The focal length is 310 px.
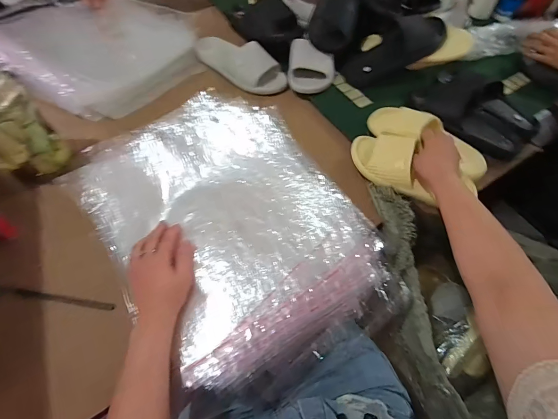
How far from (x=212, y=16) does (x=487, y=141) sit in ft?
2.57

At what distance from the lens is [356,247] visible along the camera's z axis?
49.7 cm

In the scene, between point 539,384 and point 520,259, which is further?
point 520,259

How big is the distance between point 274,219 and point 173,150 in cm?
23.3

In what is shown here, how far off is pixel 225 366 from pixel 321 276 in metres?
0.18

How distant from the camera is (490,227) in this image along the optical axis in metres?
0.40

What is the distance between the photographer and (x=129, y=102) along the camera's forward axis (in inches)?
27.41

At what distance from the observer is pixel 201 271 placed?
48.5cm

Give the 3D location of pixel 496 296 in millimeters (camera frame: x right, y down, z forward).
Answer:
(260, 104, 354)

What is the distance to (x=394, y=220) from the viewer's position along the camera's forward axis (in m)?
0.57

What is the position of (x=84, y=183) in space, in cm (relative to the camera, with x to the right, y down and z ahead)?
(-31.2, -4.2, 53.5)

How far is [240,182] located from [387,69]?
1.755 feet

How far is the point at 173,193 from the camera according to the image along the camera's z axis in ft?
1.85

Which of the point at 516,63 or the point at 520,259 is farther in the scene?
the point at 516,63

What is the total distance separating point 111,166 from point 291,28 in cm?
52.8

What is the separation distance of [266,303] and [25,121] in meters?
0.47

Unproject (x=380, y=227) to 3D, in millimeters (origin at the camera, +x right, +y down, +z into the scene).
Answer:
(187, 34, 562)

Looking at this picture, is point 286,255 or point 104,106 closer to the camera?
point 286,255

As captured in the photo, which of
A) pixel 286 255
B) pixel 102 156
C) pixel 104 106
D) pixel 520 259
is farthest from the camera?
pixel 104 106

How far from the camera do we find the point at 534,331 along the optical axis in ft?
0.97

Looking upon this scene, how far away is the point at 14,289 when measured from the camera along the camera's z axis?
494 millimetres

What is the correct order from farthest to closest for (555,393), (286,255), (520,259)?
(286,255)
(520,259)
(555,393)

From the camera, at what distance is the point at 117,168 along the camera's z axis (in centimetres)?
55.8
